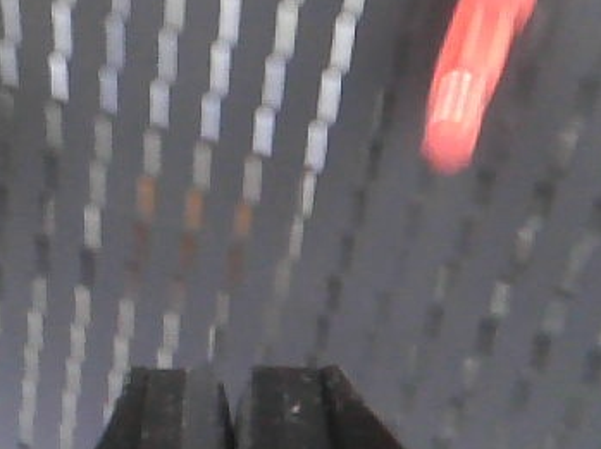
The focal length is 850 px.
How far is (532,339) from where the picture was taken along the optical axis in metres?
0.27

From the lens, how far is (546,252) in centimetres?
25.1

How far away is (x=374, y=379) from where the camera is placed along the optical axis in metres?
0.28

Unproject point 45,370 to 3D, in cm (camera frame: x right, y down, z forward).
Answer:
(-9.4, 5.4, 31.1)

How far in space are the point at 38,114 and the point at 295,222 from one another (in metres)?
0.09

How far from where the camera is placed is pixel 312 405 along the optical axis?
0.325ft

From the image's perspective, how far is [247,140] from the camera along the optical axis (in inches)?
9.91

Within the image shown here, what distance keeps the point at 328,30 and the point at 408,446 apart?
0.470 ft

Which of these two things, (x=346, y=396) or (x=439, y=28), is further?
(x=439, y=28)

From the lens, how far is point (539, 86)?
230 millimetres

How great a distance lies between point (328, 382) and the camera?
0.10 meters

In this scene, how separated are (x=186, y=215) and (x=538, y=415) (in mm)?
127

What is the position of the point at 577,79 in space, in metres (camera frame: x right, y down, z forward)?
(0.071, -0.038, 0.228)

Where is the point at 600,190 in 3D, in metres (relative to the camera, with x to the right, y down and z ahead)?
(0.081, -0.009, 0.240)

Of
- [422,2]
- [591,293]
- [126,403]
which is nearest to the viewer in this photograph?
[126,403]

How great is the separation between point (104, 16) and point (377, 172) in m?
0.09

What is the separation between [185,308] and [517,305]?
105 millimetres

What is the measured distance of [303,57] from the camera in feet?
0.78

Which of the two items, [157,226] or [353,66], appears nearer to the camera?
[353,66]

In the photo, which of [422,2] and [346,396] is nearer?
[346,396]

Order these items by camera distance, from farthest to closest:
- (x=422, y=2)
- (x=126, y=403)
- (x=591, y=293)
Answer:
(x=591, y=293)
(x=422, y=2)
(x=126, y=403)

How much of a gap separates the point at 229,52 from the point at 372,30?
0.04 metres

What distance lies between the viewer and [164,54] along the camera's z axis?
0.800 ft
